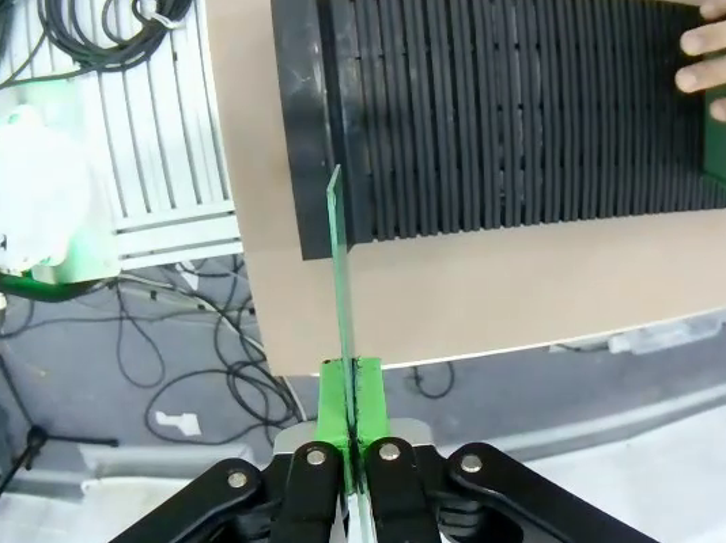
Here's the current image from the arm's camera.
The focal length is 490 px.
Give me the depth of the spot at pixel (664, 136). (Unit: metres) Approximately 0.331 m.
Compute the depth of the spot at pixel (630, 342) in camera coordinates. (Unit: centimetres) Approximately 146.5 cm.
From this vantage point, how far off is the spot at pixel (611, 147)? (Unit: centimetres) Approximately 33.4 cm.
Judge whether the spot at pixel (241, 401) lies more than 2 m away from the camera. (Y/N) N.
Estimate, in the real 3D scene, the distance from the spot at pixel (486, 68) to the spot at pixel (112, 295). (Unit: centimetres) Approximately 131.7 cm.
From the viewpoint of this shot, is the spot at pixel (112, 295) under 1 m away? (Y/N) N.
